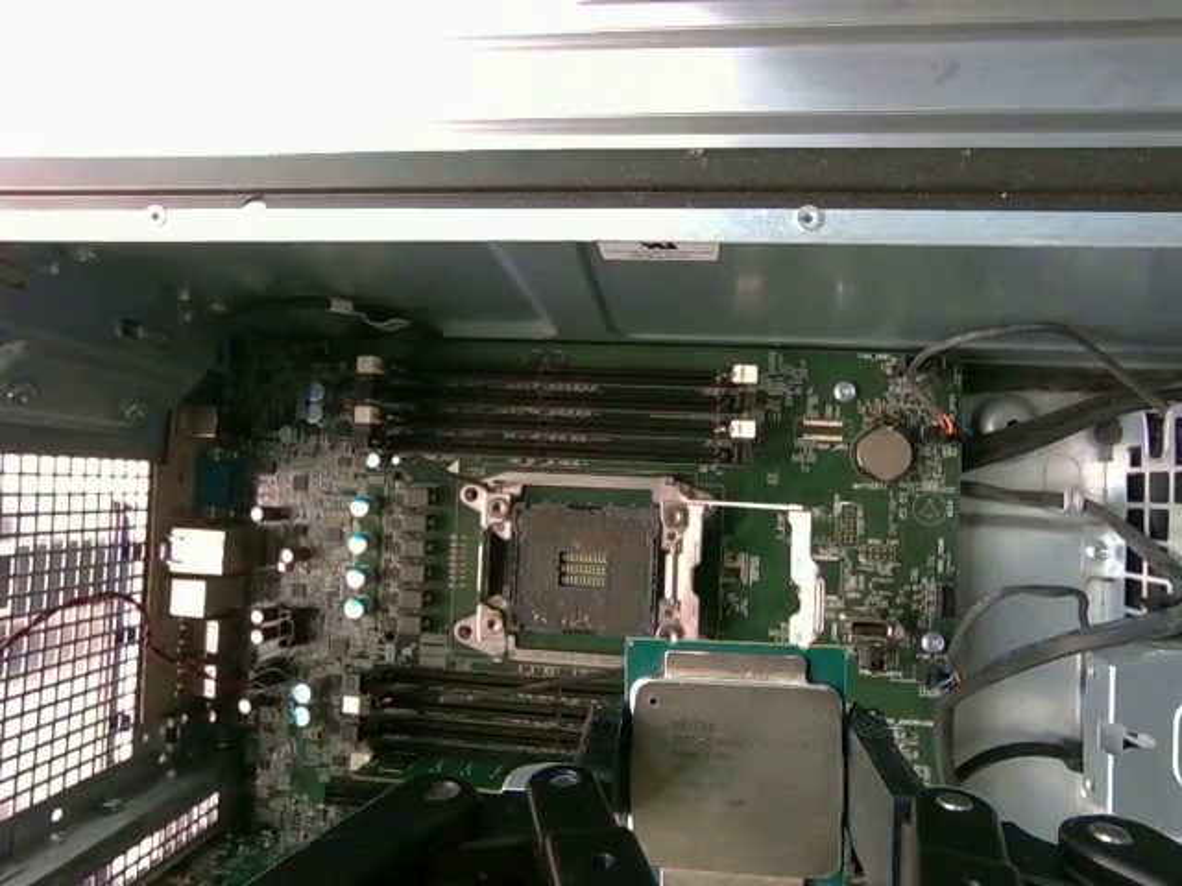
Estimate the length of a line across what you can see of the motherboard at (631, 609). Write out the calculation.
Actual size ≈ 28.2 cm
Edge pixels: (252, 609), (953, 609)
Apparent size = 953 − 252 = 701 px
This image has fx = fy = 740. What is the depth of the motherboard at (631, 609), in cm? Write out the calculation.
Depth = focal length × actual size ÷ apparent size = 740 × 28.2 ÷ 701 = 29.8 cm
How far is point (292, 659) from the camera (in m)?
0.31
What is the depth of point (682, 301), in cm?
23.5
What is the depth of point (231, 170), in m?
0.16
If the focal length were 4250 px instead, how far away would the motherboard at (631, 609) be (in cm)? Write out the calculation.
Depth = focal length × actual size ÷ apparent size = 4250 × 28.2 ÷ 701 = 171.0 cm
